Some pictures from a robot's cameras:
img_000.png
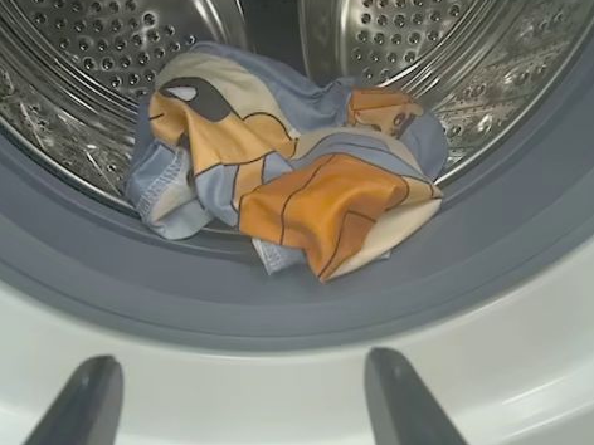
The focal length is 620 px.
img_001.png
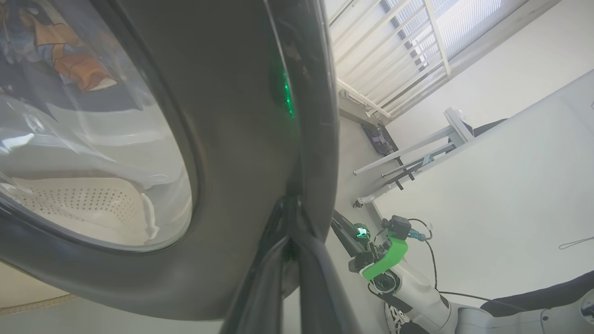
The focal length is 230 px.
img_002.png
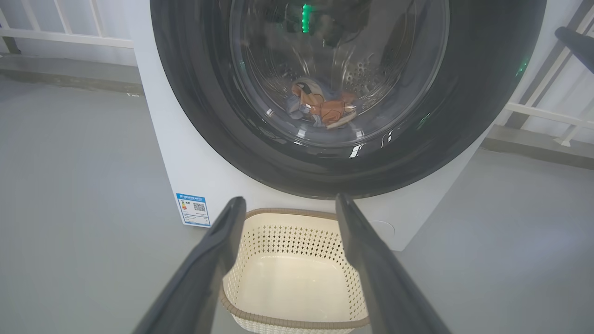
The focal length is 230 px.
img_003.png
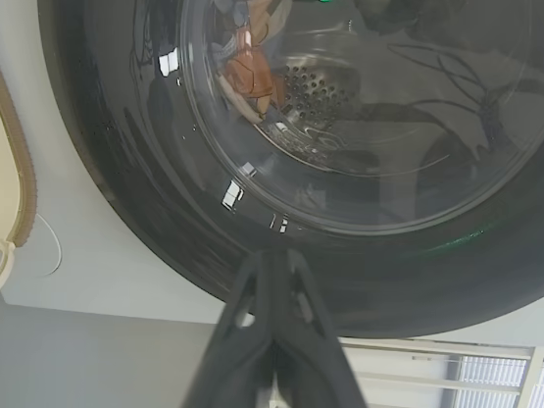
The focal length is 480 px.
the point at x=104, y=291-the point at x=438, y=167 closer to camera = The point at x=438, y=167
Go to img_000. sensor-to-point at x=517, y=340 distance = 26.6cm
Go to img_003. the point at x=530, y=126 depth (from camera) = 35.8cm
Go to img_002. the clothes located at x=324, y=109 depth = 39.9cm
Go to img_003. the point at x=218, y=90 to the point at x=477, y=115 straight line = 21.5cm
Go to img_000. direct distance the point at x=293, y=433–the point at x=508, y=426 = 10.0cm
